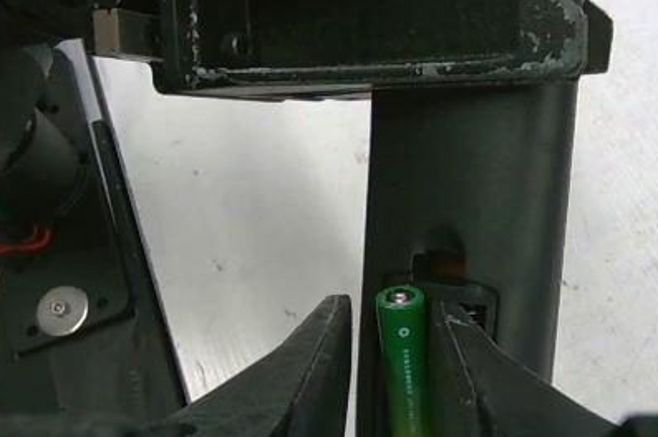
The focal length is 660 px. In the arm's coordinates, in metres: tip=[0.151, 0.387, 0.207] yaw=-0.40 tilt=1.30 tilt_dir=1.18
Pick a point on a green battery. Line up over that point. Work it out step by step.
Green battery: at (401, 303)
Where the gripper would land: (388, 313)
Offset right in the image: about 0.003 m
Offset up in the image: about -0.002 m
Image right, in the arm's axes = (cos(yaw), sin(yaw)) = (cos(-0.40), sin(-0.40)) = (0.921, -0.389)
Image up, in the arm's axes = (-sin(yaw), cos(yaw)) = (0.389, 0.921)
Move = offset right * image right + offset up * image up = 0.003 * (0.921, -0.389) + (-0.002) * (0.389, 0.921) = (0.002, -0.003) m
Goal = tip + move = (0.151, 0.387) + (0.002, -0.003) = (0.153, 0.384) m
Length of the move = sqrt(0.002^2 + (-0.003)^2) = 0.004 m
Already lined up (within 0.02 m)? 0.004 < 0.02, so yes
